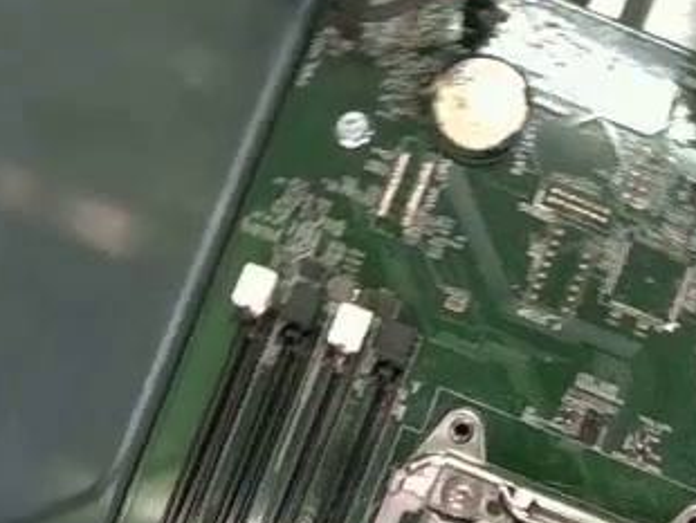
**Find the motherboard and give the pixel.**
column 679, row 295

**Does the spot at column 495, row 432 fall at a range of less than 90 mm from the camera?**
no

